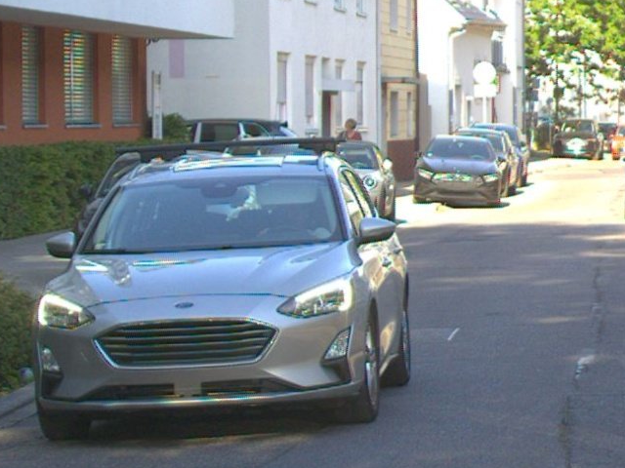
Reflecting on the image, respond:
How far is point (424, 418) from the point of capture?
1853cm

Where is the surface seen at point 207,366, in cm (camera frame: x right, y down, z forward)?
(-55, 68, 1758)

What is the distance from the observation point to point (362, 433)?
1778 centimetres

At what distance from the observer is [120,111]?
56319 millimetres

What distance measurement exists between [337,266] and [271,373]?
0.92 metres

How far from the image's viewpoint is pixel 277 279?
1782cm

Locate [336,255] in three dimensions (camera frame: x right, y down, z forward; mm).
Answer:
(130, 120, 18416)

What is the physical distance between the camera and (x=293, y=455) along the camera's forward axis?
16.8 meters

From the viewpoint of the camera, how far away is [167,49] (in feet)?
197

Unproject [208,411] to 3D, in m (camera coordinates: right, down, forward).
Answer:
(-0.54, 0.93, 17.57)

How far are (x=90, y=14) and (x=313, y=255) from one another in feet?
95.8

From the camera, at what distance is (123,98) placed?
185 ft

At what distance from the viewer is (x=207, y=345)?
694 inches

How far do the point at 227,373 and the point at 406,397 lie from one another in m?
1.08

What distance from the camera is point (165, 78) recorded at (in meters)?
59.9
